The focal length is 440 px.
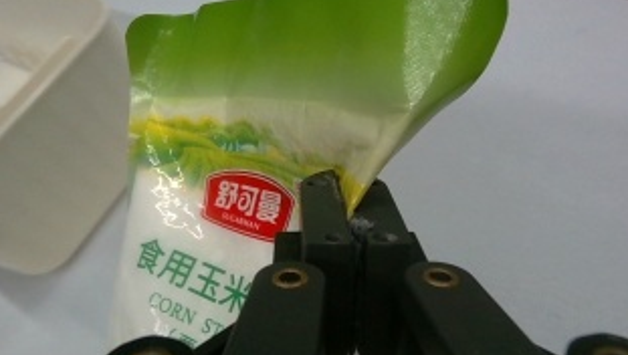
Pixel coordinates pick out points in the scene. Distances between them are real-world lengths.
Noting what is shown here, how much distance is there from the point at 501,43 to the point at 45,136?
0.845 feet

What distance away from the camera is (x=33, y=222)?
0.219m

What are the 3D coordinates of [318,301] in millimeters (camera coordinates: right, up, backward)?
(1, -19, -66)

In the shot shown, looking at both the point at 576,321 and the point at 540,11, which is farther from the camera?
the point at 540,11

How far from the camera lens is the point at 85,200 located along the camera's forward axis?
0.244 metres

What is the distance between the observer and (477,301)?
2.58 inches

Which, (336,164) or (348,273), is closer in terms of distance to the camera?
(348,273)

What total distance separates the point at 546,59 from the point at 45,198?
11.18 inches

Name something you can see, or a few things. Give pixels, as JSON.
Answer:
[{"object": "bag", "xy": [291, 136]}]

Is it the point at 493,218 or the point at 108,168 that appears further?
the point at 108,168

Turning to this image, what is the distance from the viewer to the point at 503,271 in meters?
0.199

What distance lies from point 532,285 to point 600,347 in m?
0.150

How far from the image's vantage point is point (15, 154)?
0.196 m

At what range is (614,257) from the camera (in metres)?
0.191

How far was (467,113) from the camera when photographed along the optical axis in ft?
0.817

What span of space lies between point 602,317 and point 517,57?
0.154 m

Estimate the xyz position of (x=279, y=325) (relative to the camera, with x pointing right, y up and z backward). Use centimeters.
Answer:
(-0.5, -2.1, -6.0)

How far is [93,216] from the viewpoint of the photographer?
25.4cm
